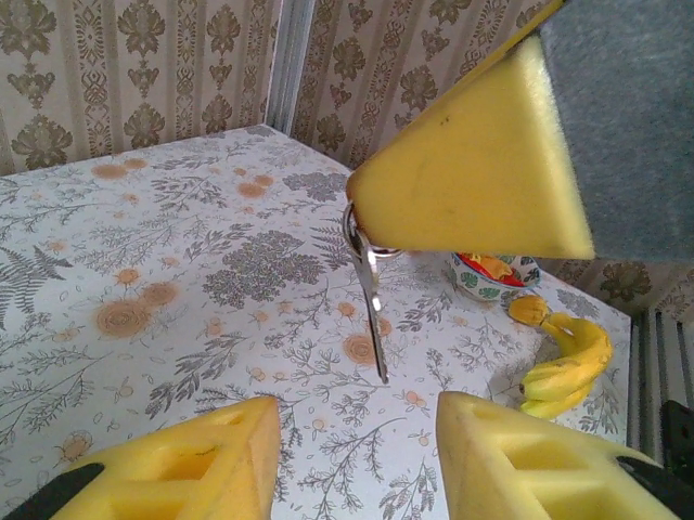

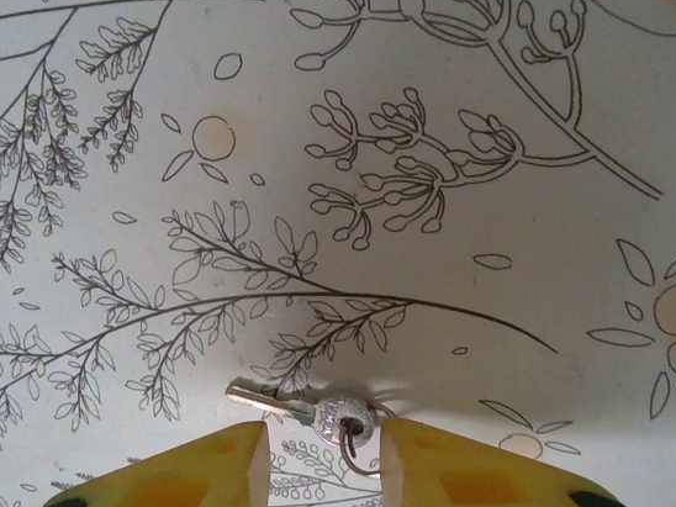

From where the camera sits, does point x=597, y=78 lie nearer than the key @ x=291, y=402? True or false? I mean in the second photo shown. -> True.
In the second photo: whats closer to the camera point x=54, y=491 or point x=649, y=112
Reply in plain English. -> Point x=649, y=112 is closer.
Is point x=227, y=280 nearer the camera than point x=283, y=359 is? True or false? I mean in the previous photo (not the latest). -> False.
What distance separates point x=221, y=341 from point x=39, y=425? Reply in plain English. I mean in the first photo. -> ~140 mm
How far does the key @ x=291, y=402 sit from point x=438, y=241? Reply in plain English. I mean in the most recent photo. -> Around 49 mm.
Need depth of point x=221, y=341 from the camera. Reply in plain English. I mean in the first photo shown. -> Maybe 378 mm.
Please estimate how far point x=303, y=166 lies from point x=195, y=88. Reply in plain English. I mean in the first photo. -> Roughly 207 mm in a straight line.
